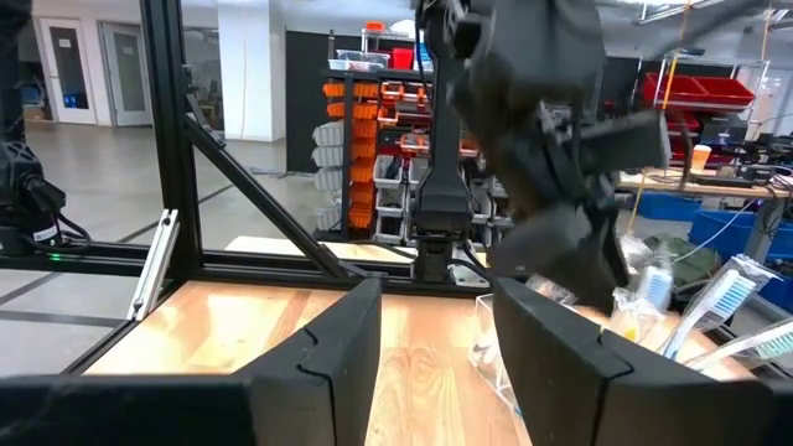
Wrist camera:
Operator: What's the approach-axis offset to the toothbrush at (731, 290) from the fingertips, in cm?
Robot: Roughly 13.1 cm.
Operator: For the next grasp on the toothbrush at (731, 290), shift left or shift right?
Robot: Right.
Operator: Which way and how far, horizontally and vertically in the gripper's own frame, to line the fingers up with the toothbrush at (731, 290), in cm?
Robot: 20.6 cm right and 7.5 cm down.
